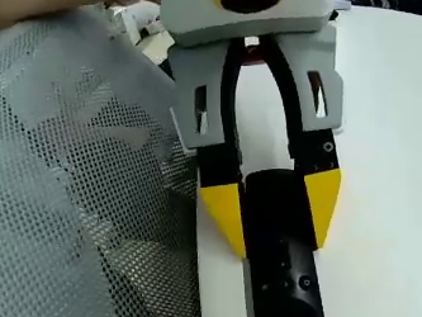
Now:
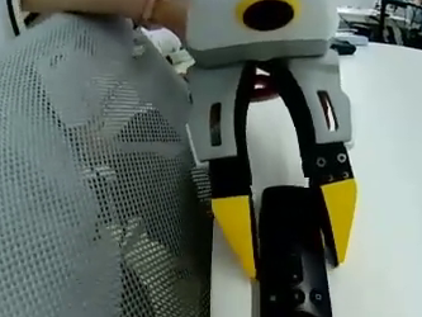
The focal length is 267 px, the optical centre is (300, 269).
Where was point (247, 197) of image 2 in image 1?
[236, 184]
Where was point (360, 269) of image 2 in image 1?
[347, 250]
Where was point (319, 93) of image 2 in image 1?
[310, 73]
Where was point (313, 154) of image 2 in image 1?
[298, 140]
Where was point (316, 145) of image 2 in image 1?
[303, 132]
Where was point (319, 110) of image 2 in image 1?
[309, 94]
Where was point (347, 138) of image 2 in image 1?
[336, 125]
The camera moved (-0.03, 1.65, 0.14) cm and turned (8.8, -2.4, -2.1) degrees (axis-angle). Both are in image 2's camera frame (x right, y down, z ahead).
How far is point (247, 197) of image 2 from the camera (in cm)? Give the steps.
In image 1: (236, 184)
Lens distortion: too large to triangulate
Depth ≈ 14.7 cm
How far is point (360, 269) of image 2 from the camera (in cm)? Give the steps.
In image 1: (347, 250)
Lens distortion: small
Without the rotation = (347, 250) rotated by (-8.8, 2.4, 2.1) degrees = (359, 293)
Shift in y = 293 - 269 = 24 px
Pixels from centre = 293 - 269 = 24 px
Depth = (focal length × move down - pixels from centre × move ahead) / shift = (267 × 1.65 - 24 × 0.14) / 24 = (440.55 - 3.36) / 24 = 437.19 / 24 = 18.2 cm
